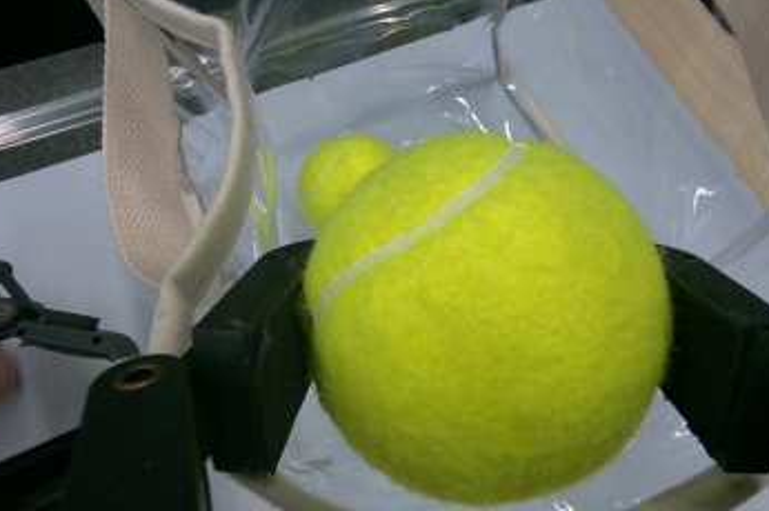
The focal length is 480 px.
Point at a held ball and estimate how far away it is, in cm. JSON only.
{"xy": [487, 312], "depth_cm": 6.6}
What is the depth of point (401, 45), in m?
0.370
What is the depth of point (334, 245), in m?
0.078
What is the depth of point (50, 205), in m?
0.317
